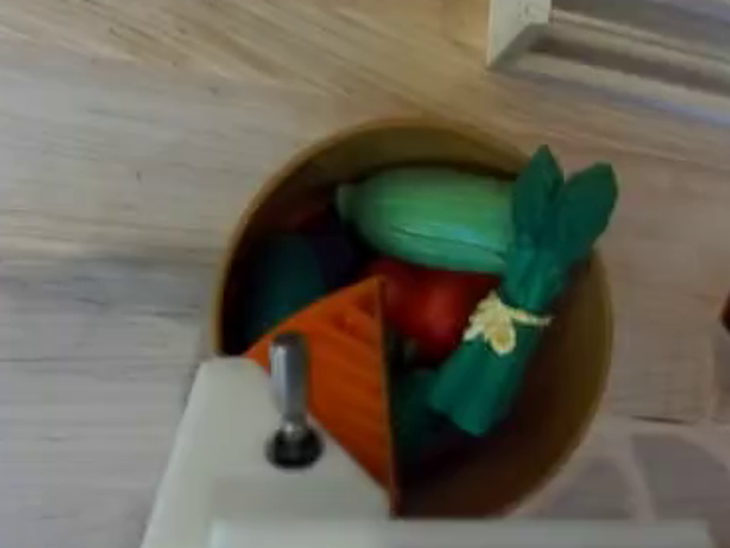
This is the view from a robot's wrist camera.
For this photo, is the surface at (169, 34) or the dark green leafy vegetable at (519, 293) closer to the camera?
Looks like the dark green leafy vegetable at (519, 293).
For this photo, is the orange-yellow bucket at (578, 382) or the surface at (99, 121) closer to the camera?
Looks like the orange-yellow bucket at (578, 382).
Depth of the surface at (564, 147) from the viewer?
36.7 centimeters, roughly.
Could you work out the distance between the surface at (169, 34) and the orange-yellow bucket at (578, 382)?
23.0 centimeters
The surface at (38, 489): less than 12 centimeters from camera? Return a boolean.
false
